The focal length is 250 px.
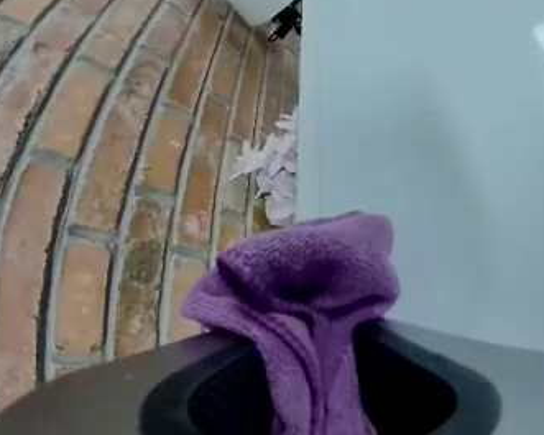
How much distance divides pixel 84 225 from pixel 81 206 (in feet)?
0.06

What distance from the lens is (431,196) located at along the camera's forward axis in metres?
0.11

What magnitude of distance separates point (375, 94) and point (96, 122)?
0.913ft

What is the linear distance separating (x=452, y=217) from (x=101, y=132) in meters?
0.32

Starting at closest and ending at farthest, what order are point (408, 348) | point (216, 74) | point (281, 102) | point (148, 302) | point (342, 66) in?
1. point (408, 348)
2. point (342, 66)
3. point (148, 302)
4. point (216, 74)
5. point (281, 102)

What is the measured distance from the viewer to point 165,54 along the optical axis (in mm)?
305

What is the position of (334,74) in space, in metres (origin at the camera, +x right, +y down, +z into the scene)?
(0.045, -0.108, 0.165)

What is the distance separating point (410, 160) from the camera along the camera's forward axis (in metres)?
0.12

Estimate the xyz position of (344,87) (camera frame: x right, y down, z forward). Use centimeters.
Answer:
(5.0, -9.2, 15.6)

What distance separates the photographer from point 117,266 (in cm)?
24.1

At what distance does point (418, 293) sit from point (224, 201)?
29.6cm

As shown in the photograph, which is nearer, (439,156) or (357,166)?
(439,156)

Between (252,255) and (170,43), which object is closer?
(252,255)

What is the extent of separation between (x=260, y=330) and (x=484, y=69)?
0.17 m

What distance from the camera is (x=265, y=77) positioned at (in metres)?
0.48

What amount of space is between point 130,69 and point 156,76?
0.04 m

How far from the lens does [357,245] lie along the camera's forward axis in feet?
0.31

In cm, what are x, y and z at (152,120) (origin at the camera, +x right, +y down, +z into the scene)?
(-15.3, -11.8, 28.8)

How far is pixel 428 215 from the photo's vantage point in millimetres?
109

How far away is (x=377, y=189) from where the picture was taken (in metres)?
0.13

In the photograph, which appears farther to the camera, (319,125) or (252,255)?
(319,125)

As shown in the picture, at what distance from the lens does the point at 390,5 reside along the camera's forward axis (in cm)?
14.2

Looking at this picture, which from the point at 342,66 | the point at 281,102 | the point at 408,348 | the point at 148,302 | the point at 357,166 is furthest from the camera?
the point at 281,102
